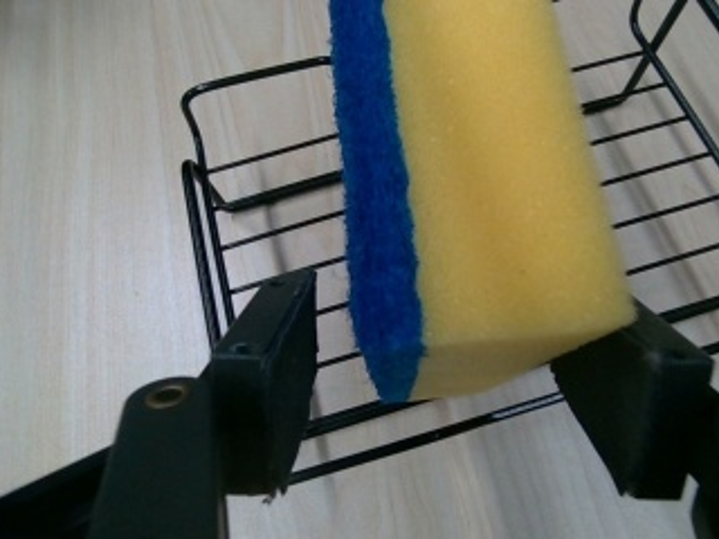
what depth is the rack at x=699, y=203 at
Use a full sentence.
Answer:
The estimated depth of the rack at x=699, y=203 from the camera is 20.7 centimeters.
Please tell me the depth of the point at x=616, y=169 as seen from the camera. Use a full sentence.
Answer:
In this image, the depth of the point at x=616, y=169 is roughly 21.9 centimeters.
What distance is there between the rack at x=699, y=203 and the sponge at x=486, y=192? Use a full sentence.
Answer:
Going straight from the rack at x=699, y=203 to the sponge at x=486, y=192 covers 19.7 centimeters.
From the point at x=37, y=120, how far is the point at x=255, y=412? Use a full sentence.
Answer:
Taking depth into account, the point at x=37, y=120 and the point at x=255, y=412 are 26.9 centimeters apart.
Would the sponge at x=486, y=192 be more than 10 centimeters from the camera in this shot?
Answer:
No.
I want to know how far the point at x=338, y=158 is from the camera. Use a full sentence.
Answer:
The distance between the lens and the point at x=338, y=158 is 23.7 centimeters.
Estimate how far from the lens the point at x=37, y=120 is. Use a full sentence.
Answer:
The point at x=37, y=120 appears at a camera distance of 26.7 centimeters.
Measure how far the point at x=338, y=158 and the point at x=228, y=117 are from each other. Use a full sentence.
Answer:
The vector from the point at x=338, y=158 to the point at x=228, y=117 has a length of 6.3 centimeters.
